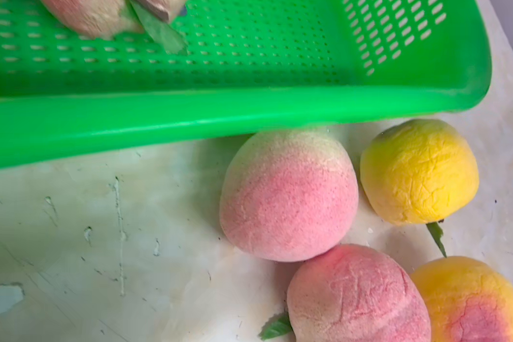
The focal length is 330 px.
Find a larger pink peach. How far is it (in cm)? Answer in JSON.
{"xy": [358, 314], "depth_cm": 15.8}
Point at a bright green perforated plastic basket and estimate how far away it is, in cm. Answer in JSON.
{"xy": [345, 35], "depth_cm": 29.4}
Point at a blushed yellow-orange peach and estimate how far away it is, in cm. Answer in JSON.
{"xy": [471, 298], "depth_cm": 19.8}
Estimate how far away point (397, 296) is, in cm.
16.5
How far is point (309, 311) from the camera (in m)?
0.171
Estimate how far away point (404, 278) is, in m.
0.176
